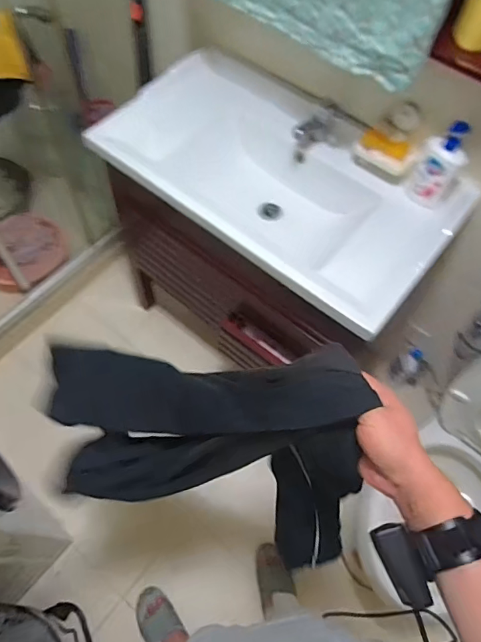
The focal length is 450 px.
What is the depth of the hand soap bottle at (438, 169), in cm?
97.2
